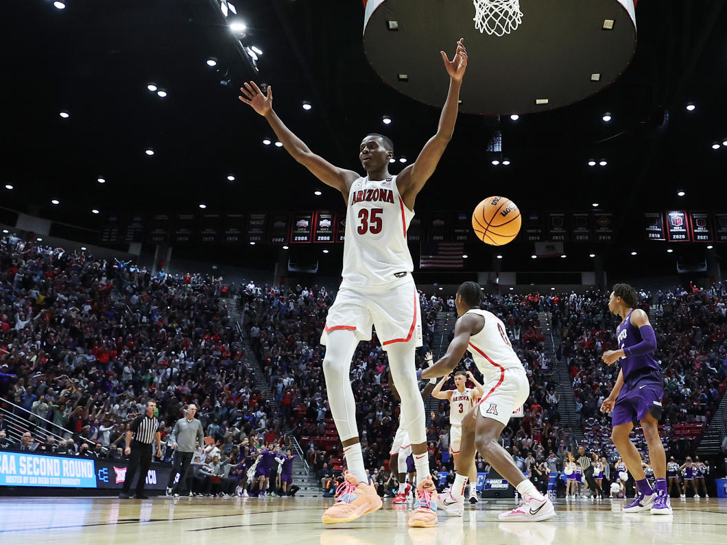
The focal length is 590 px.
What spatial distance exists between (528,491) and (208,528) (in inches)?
81.1

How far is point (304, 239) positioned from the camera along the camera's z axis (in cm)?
2208

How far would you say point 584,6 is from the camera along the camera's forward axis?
639 cm

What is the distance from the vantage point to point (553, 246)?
23377 mm

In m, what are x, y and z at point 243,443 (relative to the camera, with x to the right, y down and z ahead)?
(-2.94, 4.22, 14.60)

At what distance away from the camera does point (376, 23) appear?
6.84m

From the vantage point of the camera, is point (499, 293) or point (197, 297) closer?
point (197, 297)

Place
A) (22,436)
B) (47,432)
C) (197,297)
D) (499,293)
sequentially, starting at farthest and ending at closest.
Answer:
(499,293)
(197,297)
(47,432)
(22,436)

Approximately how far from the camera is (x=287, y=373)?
20.3m

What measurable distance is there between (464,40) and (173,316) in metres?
16.7

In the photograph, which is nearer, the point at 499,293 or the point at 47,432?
the point at 47,432

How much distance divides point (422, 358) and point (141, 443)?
507 inches

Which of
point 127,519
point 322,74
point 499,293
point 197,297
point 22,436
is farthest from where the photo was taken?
point 499,293

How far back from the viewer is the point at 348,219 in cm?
353

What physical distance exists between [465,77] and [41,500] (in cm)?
750

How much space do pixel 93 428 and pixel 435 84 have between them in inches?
400

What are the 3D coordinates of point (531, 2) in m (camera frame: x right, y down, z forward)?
(1.86, -2.98, 6.52)

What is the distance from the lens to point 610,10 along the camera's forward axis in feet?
20.8

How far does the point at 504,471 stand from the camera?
380 cm

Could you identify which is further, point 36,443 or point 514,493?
point 514,493

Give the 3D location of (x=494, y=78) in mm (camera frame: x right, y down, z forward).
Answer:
(1799, -2658, 8103)

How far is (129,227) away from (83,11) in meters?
11.3

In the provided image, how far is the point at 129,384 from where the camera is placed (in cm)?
1643
